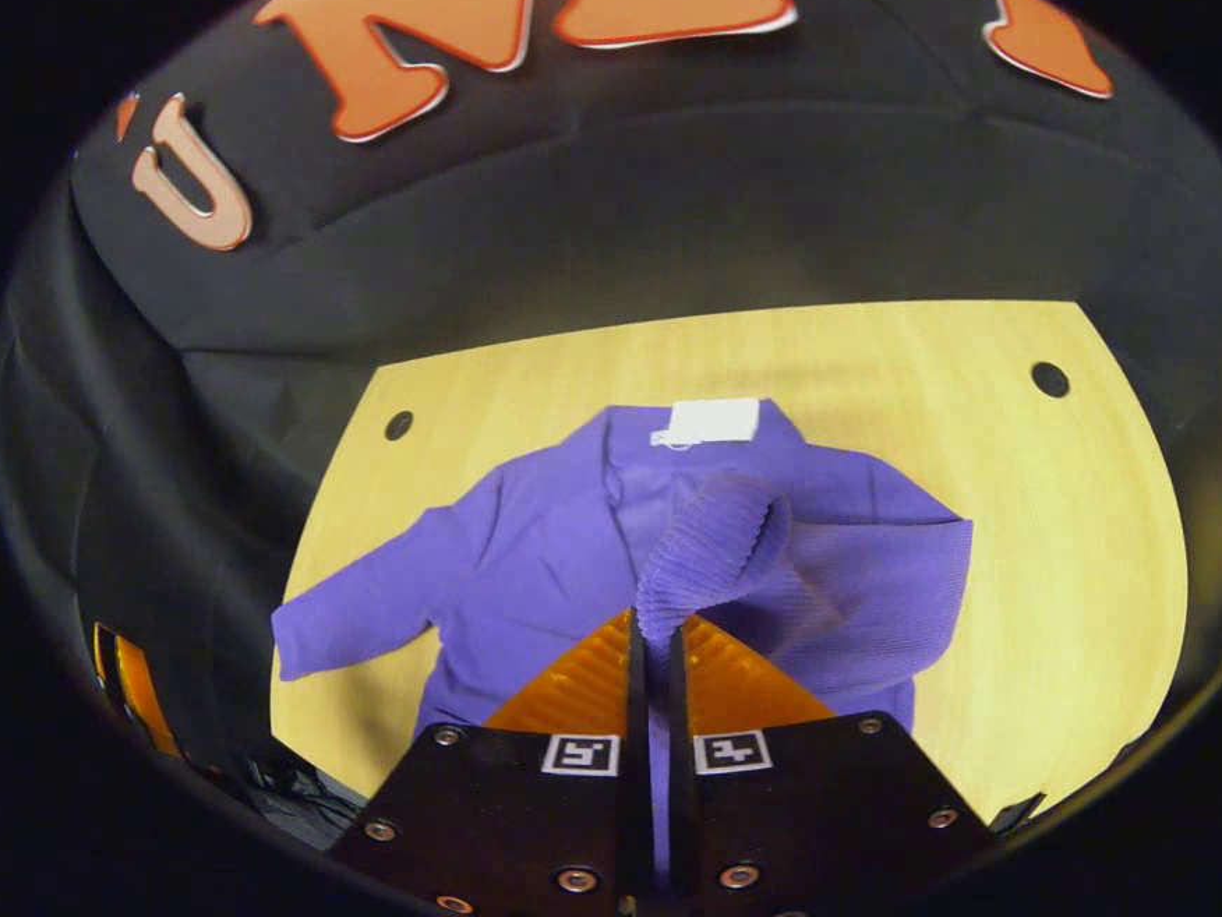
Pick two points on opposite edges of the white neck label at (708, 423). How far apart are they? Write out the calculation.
Actual span ≈ 9.2 cm
Edges: (668, 425), (760, 421)
Span in the image = √((760 − 668)² + (425 − 421)²) = 92 px
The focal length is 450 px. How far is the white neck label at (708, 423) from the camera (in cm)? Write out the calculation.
Distance from the camera = focal length × actual span / span in the image = 450 × 9.2 / 92 = 45.0 cm
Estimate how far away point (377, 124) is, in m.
0.239
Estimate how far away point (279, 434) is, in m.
0.702
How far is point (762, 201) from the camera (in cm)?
34.5
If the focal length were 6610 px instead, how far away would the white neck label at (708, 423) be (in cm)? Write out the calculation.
Distance from the camera = focal length × actual span / span in the image = 6610 × 9.2 / 92 = 661.0 cm
